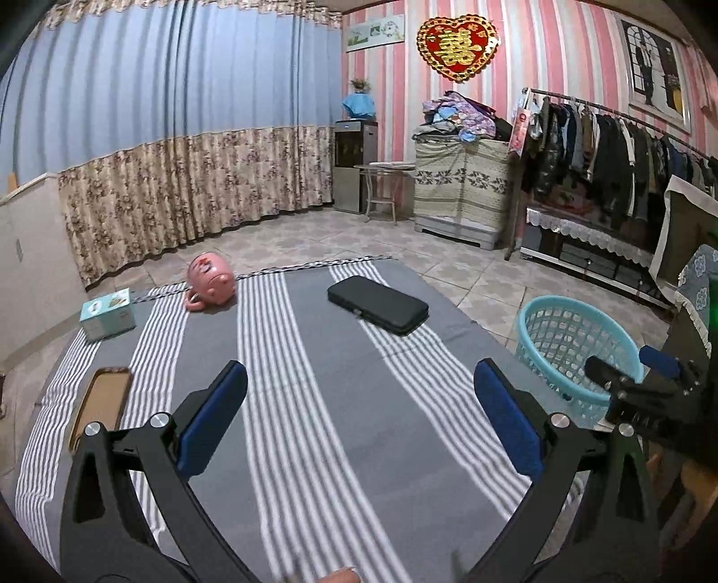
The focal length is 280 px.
Between the spot at (341, 413) and the spot at (465, 283), the more distant from the lens is the spot at (465, 283).
Between the spot at (420, 141) and the spot at (546, 188), the more distant from the lens is the spot at (420, 141).
Between the spot at (400, 139) and the spot at (196, 358), the more distant from the lens is the spot at (400, 139).
The image puts the spot at (199, 234) at a depth of 214 cm.
The Euclidean distance from the spot at (196, 358) to the spot at (199, 234) measures 225 cm.
distance from the spot at (420, 141) to the spot at (341, 413) is roughly 226 cm
